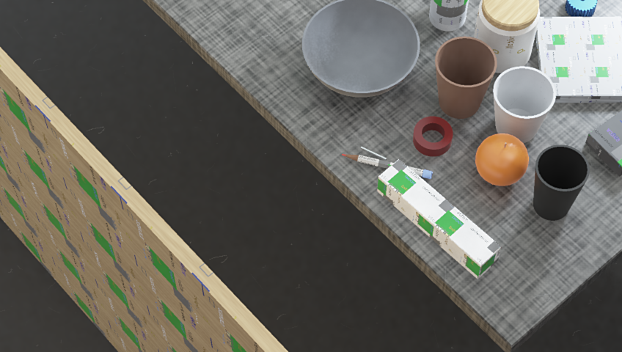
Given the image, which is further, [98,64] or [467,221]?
[98,64]

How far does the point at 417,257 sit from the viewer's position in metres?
1.833

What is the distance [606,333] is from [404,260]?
1.244ft

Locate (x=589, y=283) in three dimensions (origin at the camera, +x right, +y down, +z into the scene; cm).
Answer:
(36.9, 14.3, 183.1)

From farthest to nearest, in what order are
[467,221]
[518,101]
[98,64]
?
[98,64] > [518,101] > [467,221]

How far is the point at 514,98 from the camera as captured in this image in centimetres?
192.5

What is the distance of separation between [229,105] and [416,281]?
51.1 cm

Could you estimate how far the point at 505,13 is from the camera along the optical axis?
6.187 ft

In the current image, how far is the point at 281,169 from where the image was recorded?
102.26 inches

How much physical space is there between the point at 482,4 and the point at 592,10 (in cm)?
20.8

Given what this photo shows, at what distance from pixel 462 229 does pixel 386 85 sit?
262mm

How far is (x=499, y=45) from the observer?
1.913m

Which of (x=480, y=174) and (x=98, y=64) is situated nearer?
(x=480, y=174)

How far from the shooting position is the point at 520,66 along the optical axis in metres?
1.966

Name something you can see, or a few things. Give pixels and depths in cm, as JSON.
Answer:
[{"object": "bowl", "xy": [361, 46], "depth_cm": 199.5}]

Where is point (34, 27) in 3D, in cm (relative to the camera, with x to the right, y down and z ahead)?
(-55.4, -29.7, 276.4)

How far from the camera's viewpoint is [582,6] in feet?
6.581

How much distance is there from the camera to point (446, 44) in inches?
74.14
